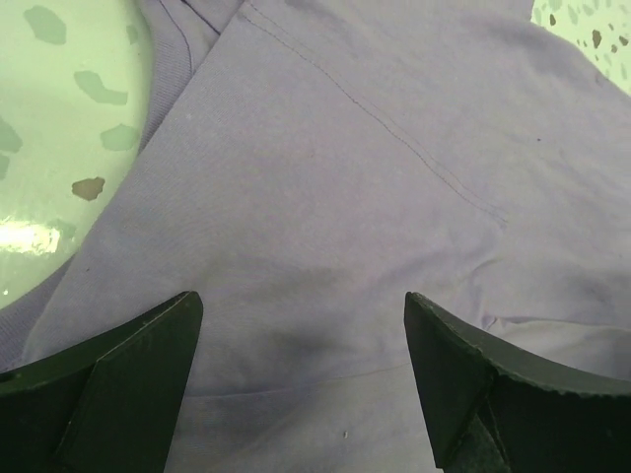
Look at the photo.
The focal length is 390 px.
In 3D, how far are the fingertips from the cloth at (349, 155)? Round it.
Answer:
9 centimetres
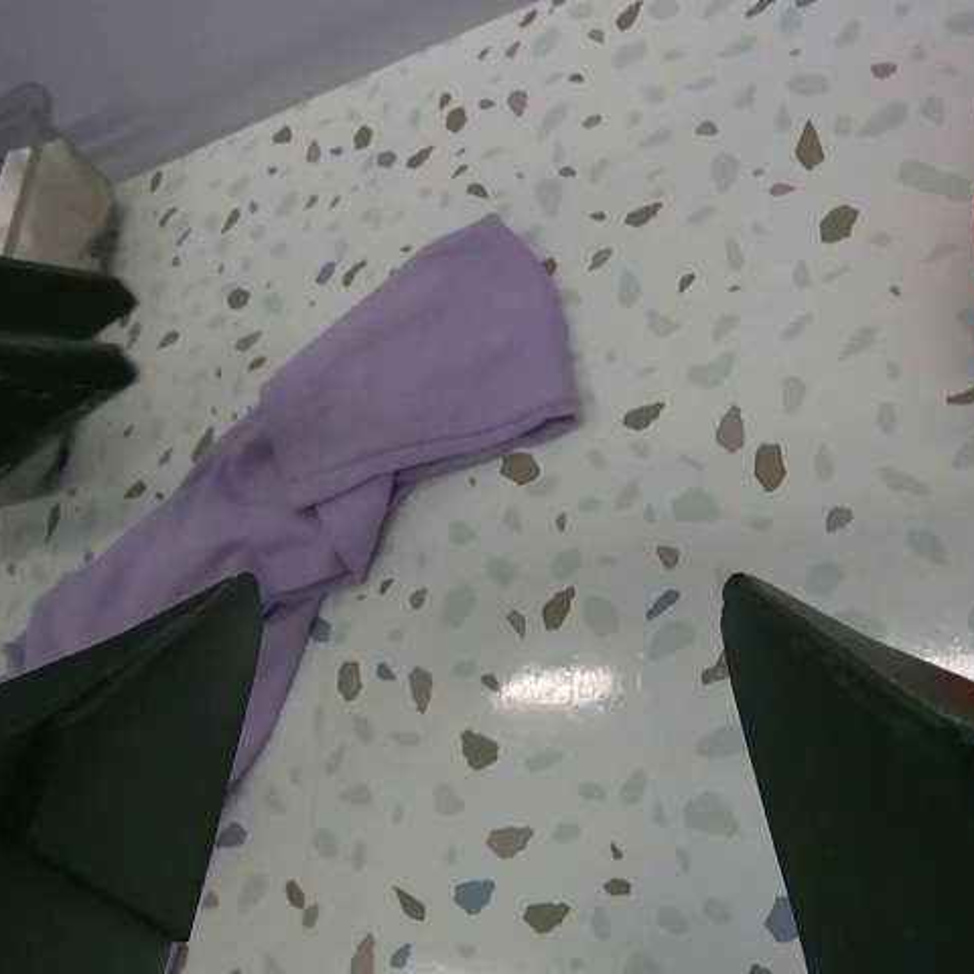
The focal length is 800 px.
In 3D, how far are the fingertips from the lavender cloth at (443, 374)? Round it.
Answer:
25 centimetres
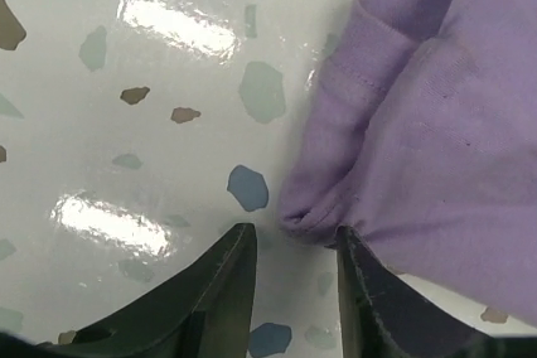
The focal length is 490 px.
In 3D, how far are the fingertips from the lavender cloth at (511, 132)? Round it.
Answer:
8 centimetres
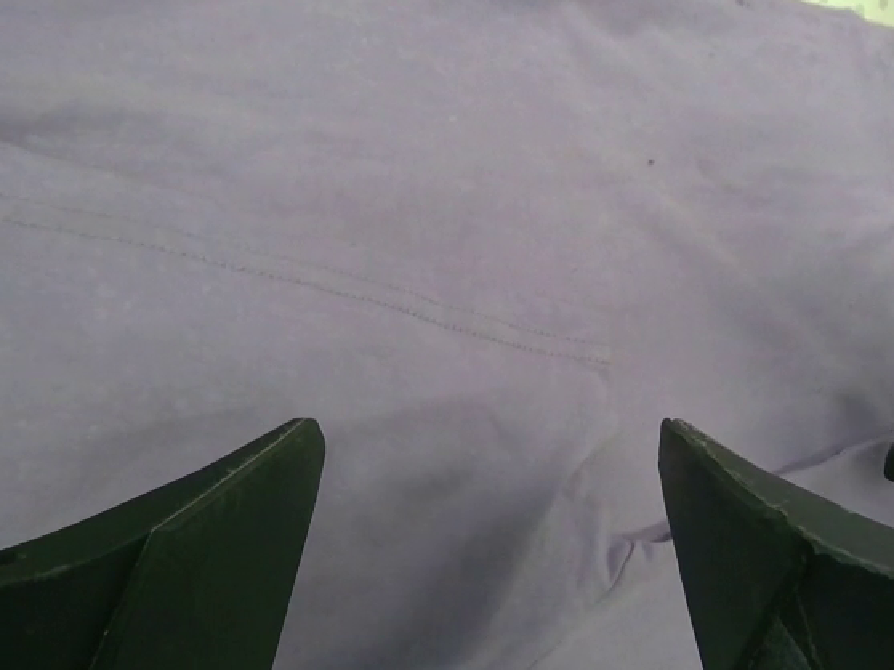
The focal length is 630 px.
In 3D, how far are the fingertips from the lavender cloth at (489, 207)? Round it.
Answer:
10 centimetres
